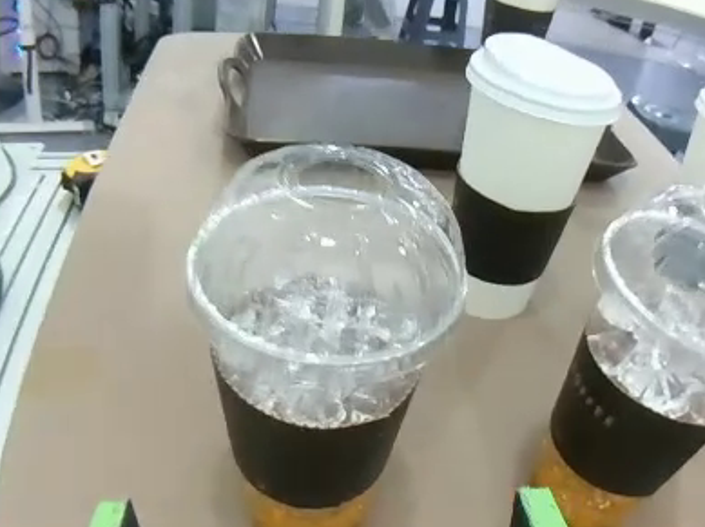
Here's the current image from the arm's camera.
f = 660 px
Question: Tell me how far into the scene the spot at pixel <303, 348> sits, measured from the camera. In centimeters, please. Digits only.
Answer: 18.1

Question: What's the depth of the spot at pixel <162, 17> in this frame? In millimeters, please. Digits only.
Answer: 2535

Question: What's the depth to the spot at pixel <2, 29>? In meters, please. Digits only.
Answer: 2.522

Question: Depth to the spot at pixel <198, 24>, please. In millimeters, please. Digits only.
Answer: 2605

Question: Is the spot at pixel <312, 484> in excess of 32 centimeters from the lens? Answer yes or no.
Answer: no

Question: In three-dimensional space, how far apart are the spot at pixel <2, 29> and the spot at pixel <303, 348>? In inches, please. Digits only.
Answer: 118.5

